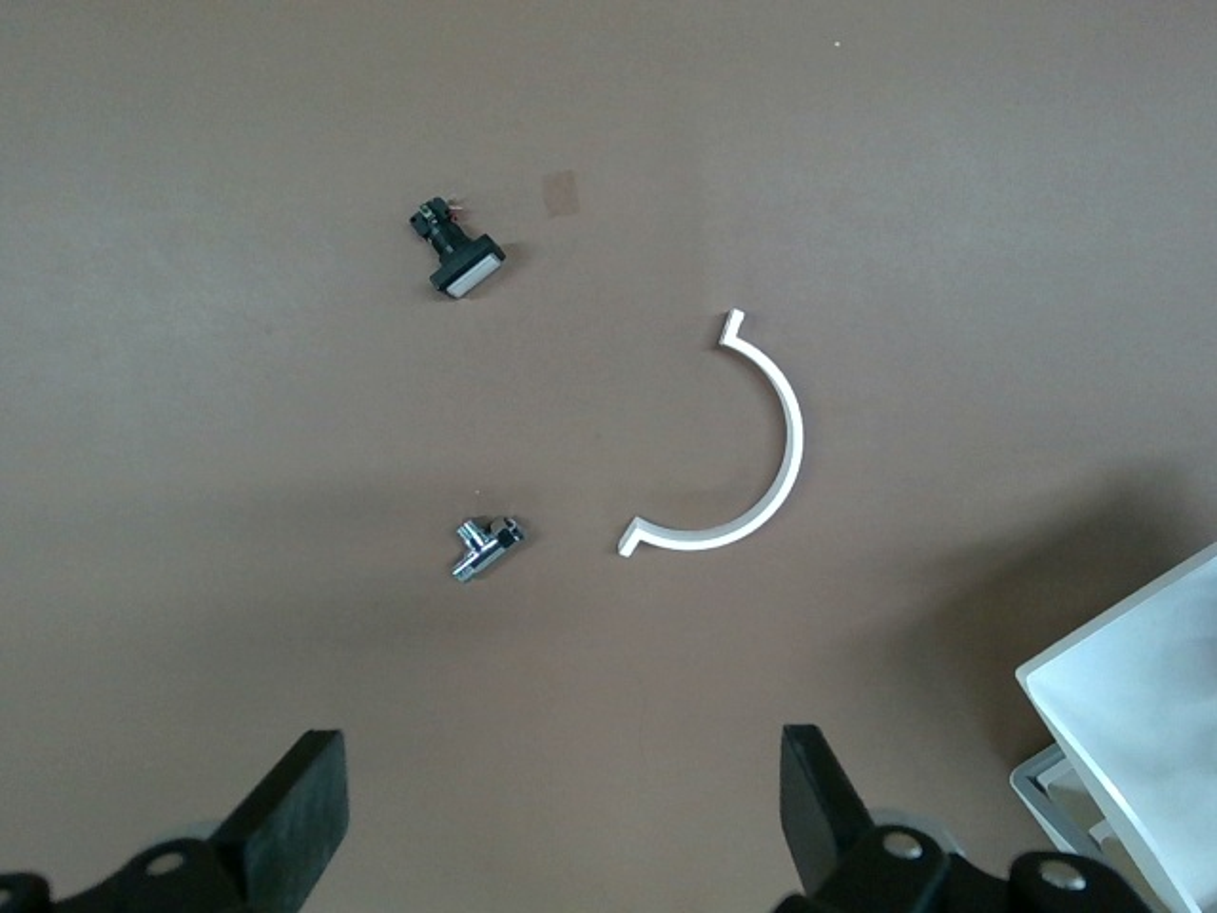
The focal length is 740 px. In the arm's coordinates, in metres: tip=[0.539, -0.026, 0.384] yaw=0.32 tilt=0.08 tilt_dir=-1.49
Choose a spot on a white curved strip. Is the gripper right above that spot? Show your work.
White curved strip: at (687, 541)
Where the gripper would land: (611, 459)
Offset right in the image ≈ 0.055 m
Offset up in the image ≈ -0.058 m
Image right, in the arm's axes = (cos(yaw), sin(yaw)) = (cos(0.32), sin(0.32)) = (0.949, 0.315)
Image up, in the arm's axes = (-sin(yaw), cos(yaw)) = (-0.315, 0.949)
Move = offset right × image right + offset up × image up = 0.055 × (0.949, 0.315) + (-0.058) × (-0.315, 0.949) = (0.070, -0.038) m
New position = tip + move = (0.539, -0.026) + (0.070, -0.038) = (0.609, -0.064) m
Distance to move = √(0.070² + (-0.038)²) = 0.080 m
Lined up (within 0.02 m)? 0.080 ≥ 0.02, so no
